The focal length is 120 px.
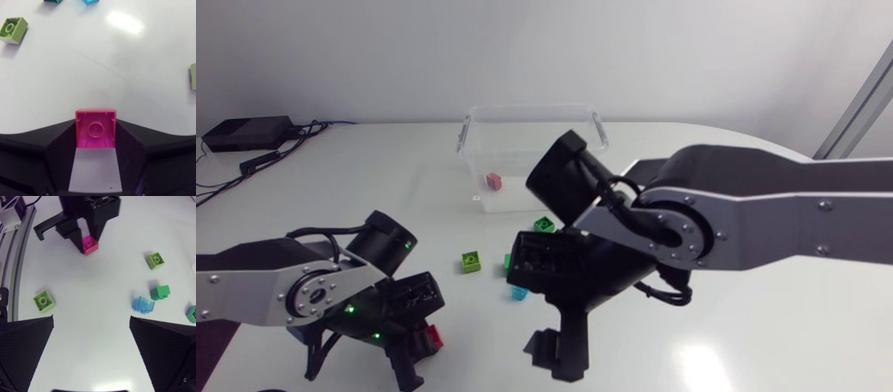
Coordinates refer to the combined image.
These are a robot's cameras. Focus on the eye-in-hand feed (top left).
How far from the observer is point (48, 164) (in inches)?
1.69

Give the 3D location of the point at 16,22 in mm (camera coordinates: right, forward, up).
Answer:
(-106, 112, 96)

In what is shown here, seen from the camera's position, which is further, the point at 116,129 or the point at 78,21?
the point at 78,21

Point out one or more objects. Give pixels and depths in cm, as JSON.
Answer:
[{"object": "red brick", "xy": [96, 133], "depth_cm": 9.8}]

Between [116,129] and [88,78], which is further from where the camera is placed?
[88,78]

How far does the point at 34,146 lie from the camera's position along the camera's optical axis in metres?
0.04

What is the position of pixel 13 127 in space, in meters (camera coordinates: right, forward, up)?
(-0.104, 0.125, -0.038)

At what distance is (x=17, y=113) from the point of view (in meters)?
0.12

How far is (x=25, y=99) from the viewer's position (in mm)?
125

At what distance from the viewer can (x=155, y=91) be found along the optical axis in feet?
0.41

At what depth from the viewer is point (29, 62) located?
0.13 m

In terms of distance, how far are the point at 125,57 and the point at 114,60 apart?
1.3 cm

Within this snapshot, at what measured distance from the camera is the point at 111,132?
0.10 metres

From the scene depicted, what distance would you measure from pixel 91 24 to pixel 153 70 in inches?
3.53

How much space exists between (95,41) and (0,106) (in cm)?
14.7

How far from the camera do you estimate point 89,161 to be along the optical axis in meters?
0.12

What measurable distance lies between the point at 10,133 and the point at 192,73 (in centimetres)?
24.1

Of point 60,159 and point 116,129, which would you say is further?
point 116,129
